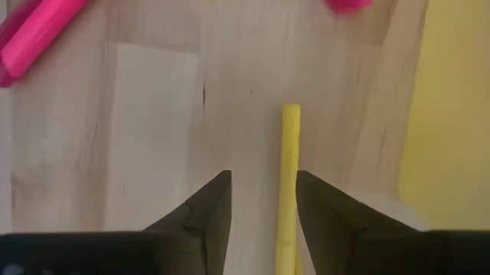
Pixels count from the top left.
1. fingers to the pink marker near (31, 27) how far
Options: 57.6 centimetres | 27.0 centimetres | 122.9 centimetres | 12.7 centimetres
12.7 centimetres
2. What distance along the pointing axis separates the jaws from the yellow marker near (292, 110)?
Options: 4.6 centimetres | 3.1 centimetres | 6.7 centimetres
3.1 centimetres
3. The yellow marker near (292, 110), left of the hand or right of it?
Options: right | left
right
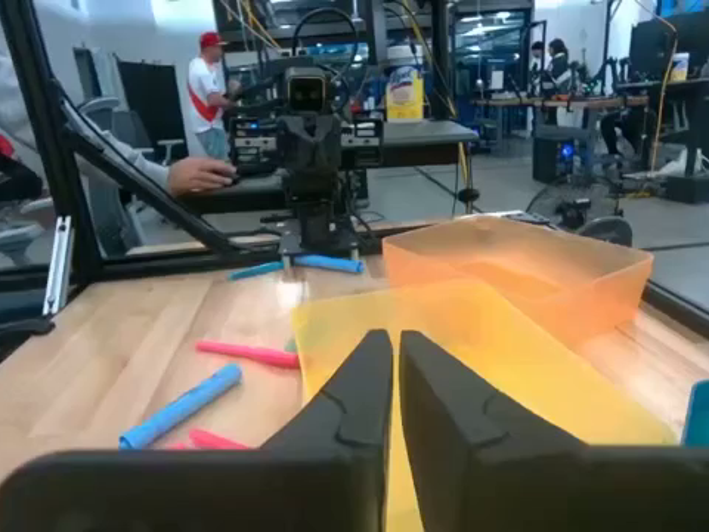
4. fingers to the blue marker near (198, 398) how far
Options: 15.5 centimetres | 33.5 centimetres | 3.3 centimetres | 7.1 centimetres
33.5 centimetres
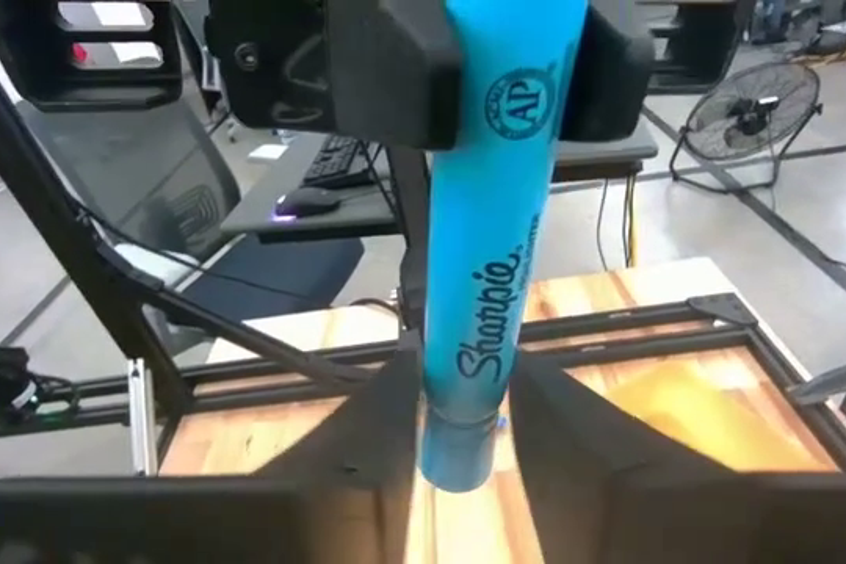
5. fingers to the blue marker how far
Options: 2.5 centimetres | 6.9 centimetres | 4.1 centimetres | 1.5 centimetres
6.9 centimetres
